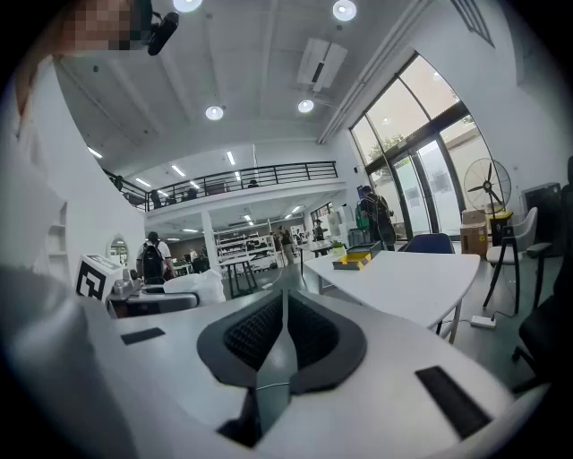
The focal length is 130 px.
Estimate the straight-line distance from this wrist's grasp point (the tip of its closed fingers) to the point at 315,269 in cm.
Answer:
92.9

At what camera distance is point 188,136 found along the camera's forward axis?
13.625 feet

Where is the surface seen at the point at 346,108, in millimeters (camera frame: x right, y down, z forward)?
(1951, -3787, 3449)

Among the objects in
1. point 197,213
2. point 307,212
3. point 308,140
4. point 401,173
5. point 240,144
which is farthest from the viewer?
point 307,212

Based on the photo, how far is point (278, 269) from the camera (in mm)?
4320

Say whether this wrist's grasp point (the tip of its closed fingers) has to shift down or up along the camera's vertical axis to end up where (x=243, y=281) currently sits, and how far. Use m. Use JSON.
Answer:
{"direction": "down", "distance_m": 1.518}

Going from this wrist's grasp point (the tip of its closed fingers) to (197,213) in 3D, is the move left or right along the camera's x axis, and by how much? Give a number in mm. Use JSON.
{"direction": "left", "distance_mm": 2969}

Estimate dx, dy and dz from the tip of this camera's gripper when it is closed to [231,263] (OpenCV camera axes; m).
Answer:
(-1.138, 0.761, 2.508)

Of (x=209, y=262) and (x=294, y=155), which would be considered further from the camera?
(x=294, y=155)

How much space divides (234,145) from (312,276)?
17.319ft

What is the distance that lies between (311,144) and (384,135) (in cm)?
304.0

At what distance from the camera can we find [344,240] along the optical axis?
4932 millimetres

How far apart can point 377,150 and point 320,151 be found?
244.0 cm

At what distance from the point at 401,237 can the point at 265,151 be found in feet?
18.44

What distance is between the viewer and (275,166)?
4.72m

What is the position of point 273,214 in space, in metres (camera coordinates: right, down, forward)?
(-0.685, -0.461, 6.853)

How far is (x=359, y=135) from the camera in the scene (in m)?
3.99

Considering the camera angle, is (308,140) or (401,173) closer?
(401,173)

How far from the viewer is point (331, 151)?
207.61 inches

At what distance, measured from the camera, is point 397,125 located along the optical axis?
2.49 meters

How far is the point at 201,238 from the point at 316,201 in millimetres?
6589

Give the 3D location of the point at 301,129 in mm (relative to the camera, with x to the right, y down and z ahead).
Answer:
(617, -4047, 5112)

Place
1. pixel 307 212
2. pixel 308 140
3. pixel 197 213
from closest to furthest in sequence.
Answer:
pixel 197 213 < pixel 308 140 < pixel 307 212

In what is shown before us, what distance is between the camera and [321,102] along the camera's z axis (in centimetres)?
355.7

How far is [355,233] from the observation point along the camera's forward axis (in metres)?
4.23

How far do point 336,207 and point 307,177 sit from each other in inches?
76.63
